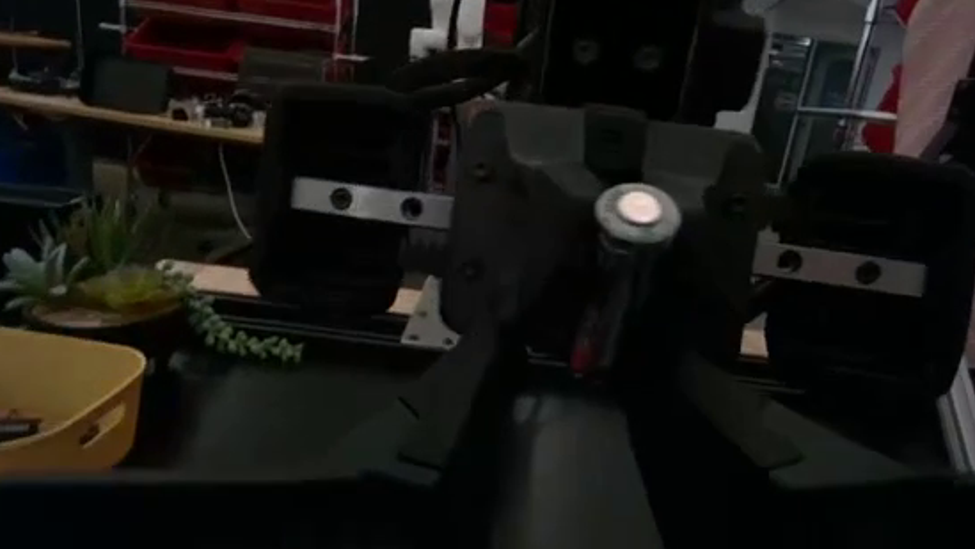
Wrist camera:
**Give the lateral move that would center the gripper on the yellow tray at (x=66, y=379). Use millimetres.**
I'd say 284 millimetres left.

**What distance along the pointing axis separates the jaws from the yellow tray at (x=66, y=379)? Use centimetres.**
20.9 centimetres from the fingertips.

